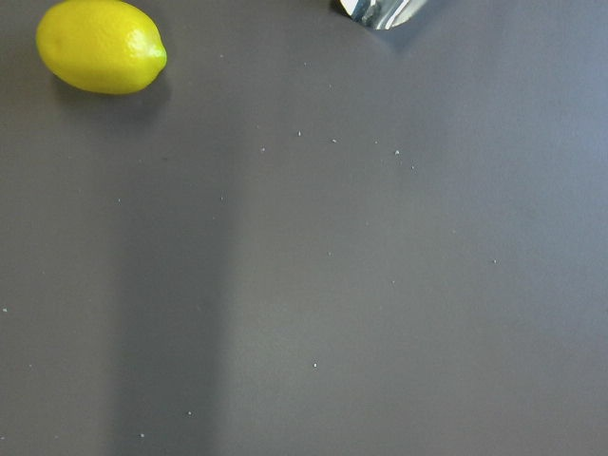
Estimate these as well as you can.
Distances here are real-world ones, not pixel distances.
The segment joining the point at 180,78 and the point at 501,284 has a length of 25 cm.
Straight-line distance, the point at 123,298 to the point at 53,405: 8 cm.
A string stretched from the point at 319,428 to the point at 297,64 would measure 24 cm.
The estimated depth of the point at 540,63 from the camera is 30 cm.
